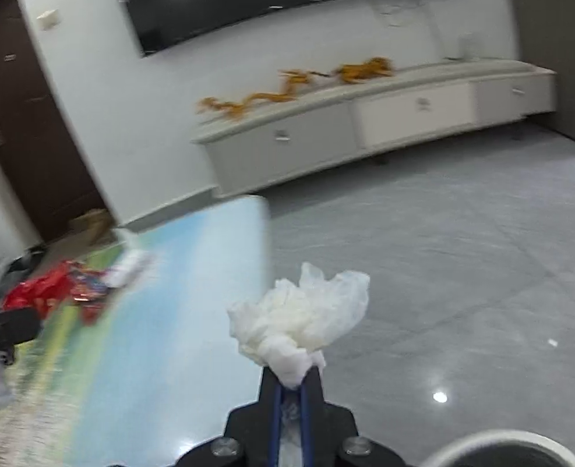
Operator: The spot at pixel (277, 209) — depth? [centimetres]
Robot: 151.8 centimetres
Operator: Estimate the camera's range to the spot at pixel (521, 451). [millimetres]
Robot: 295 millimetres
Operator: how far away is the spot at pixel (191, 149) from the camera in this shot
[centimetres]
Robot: 163.3 centimetres
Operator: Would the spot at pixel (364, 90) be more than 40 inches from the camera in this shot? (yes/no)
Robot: yes
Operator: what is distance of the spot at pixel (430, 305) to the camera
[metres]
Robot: 0.841 metres
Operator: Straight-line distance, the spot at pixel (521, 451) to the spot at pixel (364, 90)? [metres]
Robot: 1.344 metres
